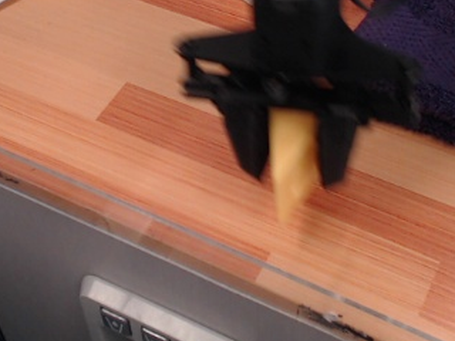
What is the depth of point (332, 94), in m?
0.367
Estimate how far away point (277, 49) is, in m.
0.347
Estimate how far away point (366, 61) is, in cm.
35.4
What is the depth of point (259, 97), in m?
0.375
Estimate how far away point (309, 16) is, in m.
0.333
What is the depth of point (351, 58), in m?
0.357
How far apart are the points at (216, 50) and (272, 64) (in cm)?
2.9
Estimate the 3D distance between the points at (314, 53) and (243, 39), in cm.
4.2
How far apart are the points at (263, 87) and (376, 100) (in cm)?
4.9
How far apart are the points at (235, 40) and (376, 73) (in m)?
0.064
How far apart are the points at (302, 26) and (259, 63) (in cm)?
2.8
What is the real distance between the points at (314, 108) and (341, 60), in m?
0.027
